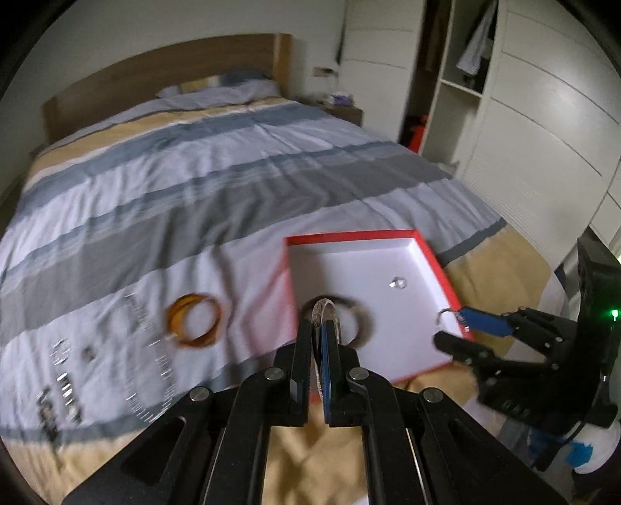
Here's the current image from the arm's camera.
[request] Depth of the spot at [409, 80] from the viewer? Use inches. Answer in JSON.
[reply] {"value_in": 42.6}
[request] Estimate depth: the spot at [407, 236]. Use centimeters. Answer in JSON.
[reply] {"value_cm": 34.7}
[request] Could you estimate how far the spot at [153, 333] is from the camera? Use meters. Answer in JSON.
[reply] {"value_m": 0.236}
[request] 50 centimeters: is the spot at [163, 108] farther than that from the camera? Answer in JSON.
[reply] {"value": true}
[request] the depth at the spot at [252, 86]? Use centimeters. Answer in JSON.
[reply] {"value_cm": 112.1}
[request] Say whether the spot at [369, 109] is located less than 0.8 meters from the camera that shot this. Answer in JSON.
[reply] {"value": false}
